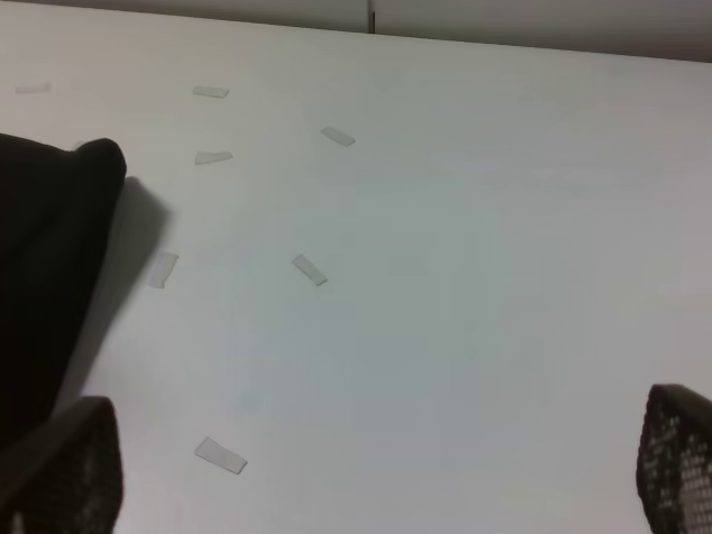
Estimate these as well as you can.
[request] Distance from the surface at 565,191 to the surface at 549,427? No need to be exact. Write numbers in words.
[reply] two hundred twelve millimetres
[request] Give the 3D distance separating the surface at 614,350 and the surface at 435,459. No need to be exact. Write numbers in words.
[reply] one hundred thirty-eight millimetres
[request] Camera distance of the surface at 614,350? No need to be exact. Write numbers in words.
[reply] four hundred thirty-one millimetres
[request] Checking: how far is the surface at 600,233 from my camera right now? No need to be exact. Write numbers in words.
[reply] five hundred two millimetres
[request] How far away from the viewer does the surface at 549,427 sit? No need to be exact. Write numbers in words.
[reply] three hundred ninety-five millimetres
[request] How far apart are the surface at 336,277 and the surface at 194,315 in real space, point to point? No need to be exact. Write numbers in words.
[reply] ninety-nine millimetres
[request] Say the depth of the surface at 336,277. No need to be exact. Write numbers in words.
[reply] four hundred seventy-seven millimetres
[request] Judge whether the surface at 194,315 lies more than 350 millimetres away from the camera. Return a boolean.
[reply] true
